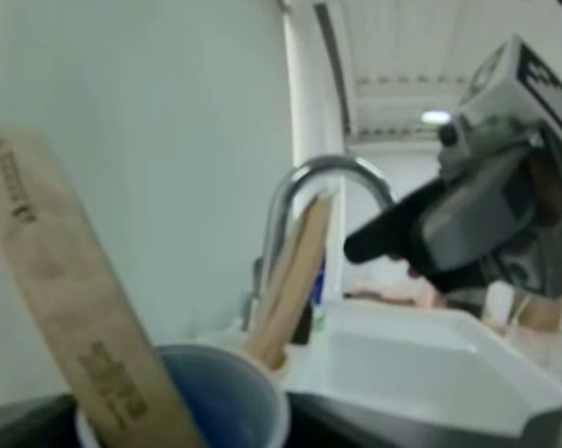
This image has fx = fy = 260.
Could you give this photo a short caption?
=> Paper packets by a sink
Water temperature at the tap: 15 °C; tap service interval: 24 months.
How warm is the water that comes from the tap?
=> 15 °C
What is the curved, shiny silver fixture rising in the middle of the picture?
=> Faucet
What depth would a depth sensor at the camera report for the stick at (78,304) (centimeters)? Round it. Just the number.
=> 6
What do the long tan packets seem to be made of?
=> They seem to be made of brown kraft paper.
